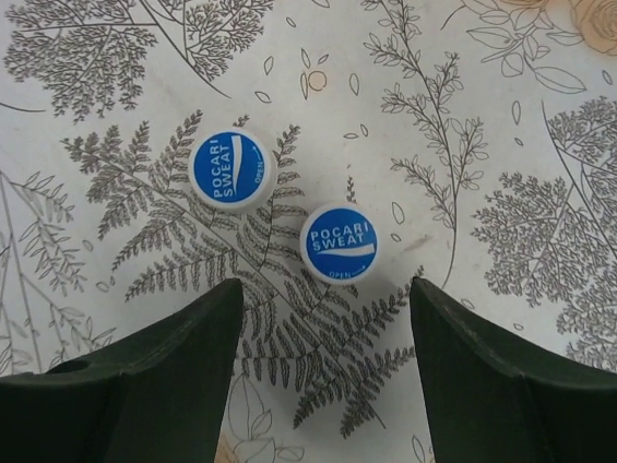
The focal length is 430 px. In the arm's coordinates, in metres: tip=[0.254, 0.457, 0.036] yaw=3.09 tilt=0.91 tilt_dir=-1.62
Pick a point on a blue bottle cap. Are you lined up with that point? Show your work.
Blue bottle cap: at (337, 234)
Where the gripper would land if lowered vertically: (326, 288)
Offset right in the picture ≈ 0.004 m
Offset up in the picture ≈ 0.018 m
Picture right, in the arm's axes = (cos(yaw), sin(yaw)) = (cos(3.09), sin(3.09)) = (-0.999, 0.052)
Picture up, in the arm's axes = (-sin(yaw), cos(yaw)) = (-0.052, -0.999)
Move = offset right × picture right + offset up × picture up = 0.004 × (-0.999, 0.052) + 0.018 × (-0.052, -0.999) = (-0.005, -0.018) m
Target = tip + move = (0.254, 0.457) + (-0.005, -0.018) = (0.249, 0.439) m
Distance to move = √((-0.005)² + (-0.018)²) = 0.019 m
Lined up (within 0.02 m)? 0.019 < 0.02, so yes
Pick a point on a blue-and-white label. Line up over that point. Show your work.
Blue-and-white label: at (228, 162)
Where the gripper would land if lowered vertically: (326, 288)
Offset right in the picture ≈ -0.033 m
Offset up in the picture ≈ 0.043 m
Picture right, in the arm's axes = (cos(yaw), sin(yaw)) = (cos(3.09), sin(3.09)) = (-0.999, 0.052)
Picture up, in the arm's axes = (-sin(yaw), cos(yaw)) = (-0.052, -0.999)
Move = offset right × picture right + offset up × picture up = -0.033 × (-0.999, 0.052) + 0.043 × (-0.052, -0.999) = (0.031, -0.045) m
Target = tip + move = (0.254, 0.457) + (0.031, -0.045) = (0.285, 0.412) m
Distance to move = √(0.031² + (-0.045)²) = 0.055 m
Lined up before the move (within 0.02 m)? 0.055 ≥ 0.02, so no
